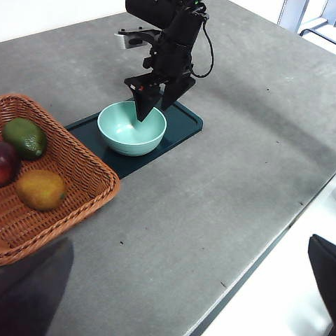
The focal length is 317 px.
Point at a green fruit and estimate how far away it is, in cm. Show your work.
Position in the image: (24, 137)
Edge pixels: (10, 121), (42, 155)
Span in the image = √((42 − 10)² + (155 − 121)²) = 47 px
Physical span ≈ 7.3 cm
Depth = focal length × physical span / span in the image = 317 × 7.3 / 47 = 49.2 cm
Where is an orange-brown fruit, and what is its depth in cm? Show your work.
Position in the image: (40, 190)
Edge pixels: (19, 177), (61, 200)
Span in the image = √((61 − 19)² + (200 − 177)²) = 48 px
Physical span ≈ 6.7 cm
Depth = focal length × physical span / span in the image = 317 × 6.7 / 48 = 44.2 cm
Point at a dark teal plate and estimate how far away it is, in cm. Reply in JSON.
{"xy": [183, 124], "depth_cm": 66.6}
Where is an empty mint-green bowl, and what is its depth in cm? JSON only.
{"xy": [131, 128], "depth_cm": 62.3}
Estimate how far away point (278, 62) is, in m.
0.920
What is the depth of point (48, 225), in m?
0.461
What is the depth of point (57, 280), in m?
0.110
